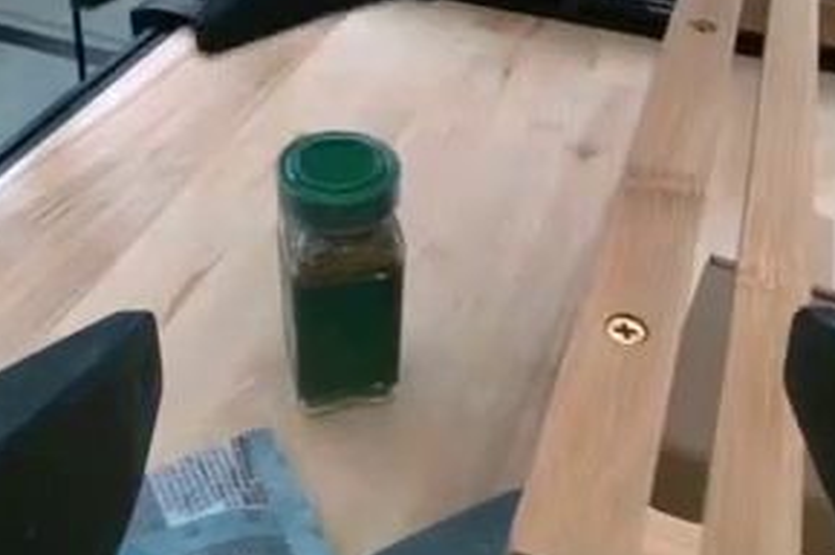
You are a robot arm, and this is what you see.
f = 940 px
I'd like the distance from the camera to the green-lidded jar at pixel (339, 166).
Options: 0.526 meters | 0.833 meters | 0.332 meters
0.332 meters
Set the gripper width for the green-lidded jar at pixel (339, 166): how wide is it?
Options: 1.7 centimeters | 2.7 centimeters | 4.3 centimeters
4.3 centimeters
